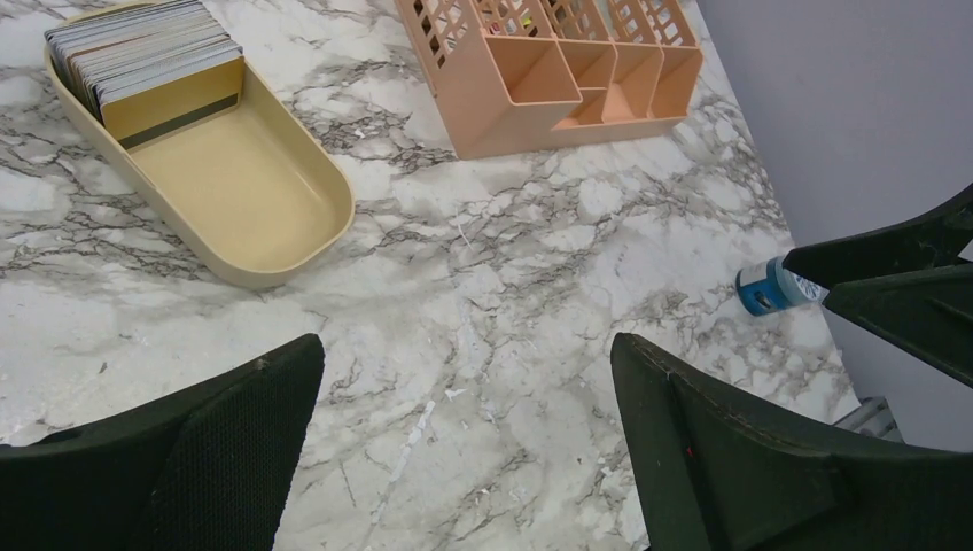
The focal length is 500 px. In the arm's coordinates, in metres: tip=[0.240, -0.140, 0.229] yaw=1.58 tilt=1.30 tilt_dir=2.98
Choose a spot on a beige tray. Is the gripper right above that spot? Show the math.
Beige tray: pixel (238, 178)
Spot straight below the gripper: (305, 417)
Gap right in the picture ≈ -0.067 m
Gap up in the picture ≈ 0.156 m
Picture right, in the arm's axes = (cos(yaw), sin(yaw)) = (cos(1.58), sin(1.58)) = (-0.009, 1.000)
Picture up, in the arm's axes = (-sin(yaw), cos(yaw)) = (-1.000, -0.009)
Move = gap right × picture right + gap up × picture up = -0.067 × (-0.009, 1.000) + 0.156 × (-1.000, -0.009) = (-0.155, -0.068) m
Goal = tip + move = (0.240, -0.140) + (-0.155, -0.068) = (0.085, -0.208) m
Distance to move = √((-0.155)² + (-0.068)²) = 0.169 m
Lined up (within 0.02 m)? 0.169 ≥ 0.02, so no
